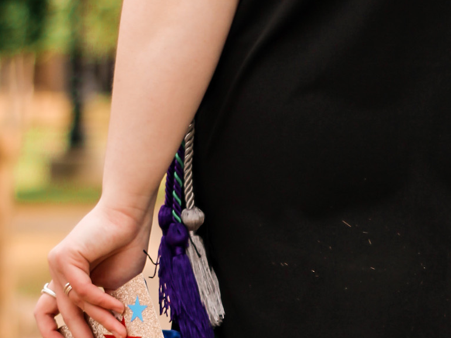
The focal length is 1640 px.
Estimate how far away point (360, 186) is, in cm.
138.6
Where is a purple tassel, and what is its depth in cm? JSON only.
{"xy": [180, 272], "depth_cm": 148.4}
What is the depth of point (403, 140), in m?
1.371
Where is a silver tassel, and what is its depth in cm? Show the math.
Position in the image: (198, 242)
Endpoints: (192, 121), (214, 326)
Size in pixels = sqrt((214 - 192)^2 + (326 - 121)^2) = 206 px
Physical size ≈ 18.6 cm
Distance = focal length * physical size / size in pixels = 1640 * 18.6 / 206 = 148.1 cm
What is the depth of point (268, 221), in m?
1.422
